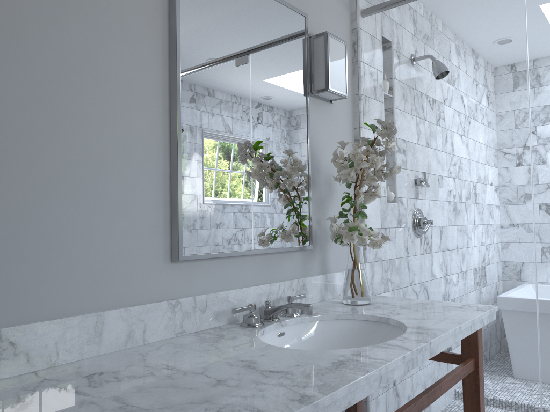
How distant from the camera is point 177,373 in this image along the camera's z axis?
1050 millimetres

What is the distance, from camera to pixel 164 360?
45.6 inches

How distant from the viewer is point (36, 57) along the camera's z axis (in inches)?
44.7

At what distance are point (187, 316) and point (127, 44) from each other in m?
0.81

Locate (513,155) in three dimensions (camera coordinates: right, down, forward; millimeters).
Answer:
(3054, -651, 6107)

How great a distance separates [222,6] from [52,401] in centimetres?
127

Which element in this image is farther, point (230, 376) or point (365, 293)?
point (365, 293)

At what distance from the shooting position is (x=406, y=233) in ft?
16.6

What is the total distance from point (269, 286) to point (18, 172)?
3.06 feet

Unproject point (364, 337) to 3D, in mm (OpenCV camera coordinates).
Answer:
(308, 454, 1642)

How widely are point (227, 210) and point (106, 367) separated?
638 millimetres

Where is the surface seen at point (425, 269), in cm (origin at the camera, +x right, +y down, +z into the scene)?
(156, 66, 495)

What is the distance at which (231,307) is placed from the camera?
158 cm

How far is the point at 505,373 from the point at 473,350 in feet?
11.9

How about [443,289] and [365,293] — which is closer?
[365,293]

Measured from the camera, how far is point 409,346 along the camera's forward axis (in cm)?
124

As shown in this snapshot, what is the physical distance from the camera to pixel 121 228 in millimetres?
1294

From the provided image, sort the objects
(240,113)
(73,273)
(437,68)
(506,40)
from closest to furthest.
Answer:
(73,273), (240,113), (437,68), (506,40)

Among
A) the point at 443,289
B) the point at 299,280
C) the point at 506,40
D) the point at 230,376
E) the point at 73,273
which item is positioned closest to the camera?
the point at 230,376

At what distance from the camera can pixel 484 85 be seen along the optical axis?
6.47m

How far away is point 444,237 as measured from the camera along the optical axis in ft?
17.0

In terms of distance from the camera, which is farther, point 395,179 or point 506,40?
point 506,40

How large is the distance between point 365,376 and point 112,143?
0.87 meters
